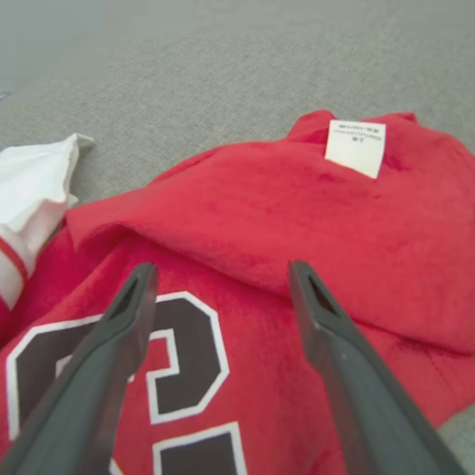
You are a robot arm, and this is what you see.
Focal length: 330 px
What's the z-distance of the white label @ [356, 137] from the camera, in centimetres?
14.7 cm
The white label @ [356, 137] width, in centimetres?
2.6 cm
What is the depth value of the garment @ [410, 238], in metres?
0.130 m
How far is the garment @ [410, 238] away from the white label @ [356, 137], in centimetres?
5.1 cm
